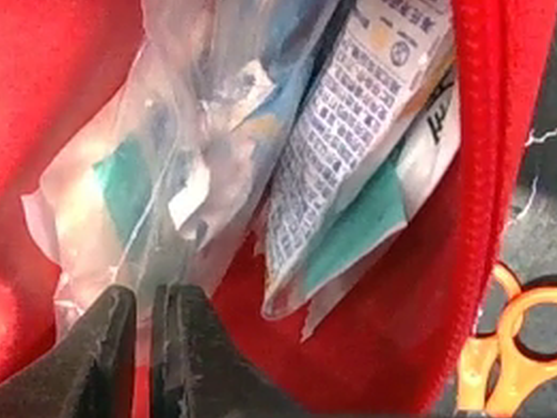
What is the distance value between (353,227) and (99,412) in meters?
0.05

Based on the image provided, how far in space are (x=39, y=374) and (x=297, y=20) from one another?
0.06m

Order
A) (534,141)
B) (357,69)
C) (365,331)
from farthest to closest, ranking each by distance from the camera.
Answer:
(534,141), (365,331), (357,69)

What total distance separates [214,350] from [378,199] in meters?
0.04

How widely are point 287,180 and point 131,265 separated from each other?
2.9 cm

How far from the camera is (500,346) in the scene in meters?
0.24

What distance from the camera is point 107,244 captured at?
0.13m

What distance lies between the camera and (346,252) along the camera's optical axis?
13.8cm

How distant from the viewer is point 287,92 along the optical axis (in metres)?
0.13

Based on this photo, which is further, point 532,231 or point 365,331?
point 532,231

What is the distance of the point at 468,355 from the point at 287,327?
0.371 ft

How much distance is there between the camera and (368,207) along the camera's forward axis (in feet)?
0.44

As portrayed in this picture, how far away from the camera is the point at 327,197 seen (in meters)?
0.13

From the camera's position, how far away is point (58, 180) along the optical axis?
0.410 feet

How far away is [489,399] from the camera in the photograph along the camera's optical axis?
0.25 m

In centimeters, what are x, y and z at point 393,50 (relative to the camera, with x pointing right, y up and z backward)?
(1.6, 2.3, -12.2)

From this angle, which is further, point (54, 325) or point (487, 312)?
point (487, 312)

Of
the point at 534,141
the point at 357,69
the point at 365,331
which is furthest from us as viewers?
the point at 534,141

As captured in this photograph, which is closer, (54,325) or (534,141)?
(54,325)

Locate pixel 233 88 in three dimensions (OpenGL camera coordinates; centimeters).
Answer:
(-0.7, 1.8, -12.8)

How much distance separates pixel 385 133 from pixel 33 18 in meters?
0.05

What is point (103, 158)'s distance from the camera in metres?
0.12

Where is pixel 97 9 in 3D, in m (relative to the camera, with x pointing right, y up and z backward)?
(-0.023, 0.025, -0.105)
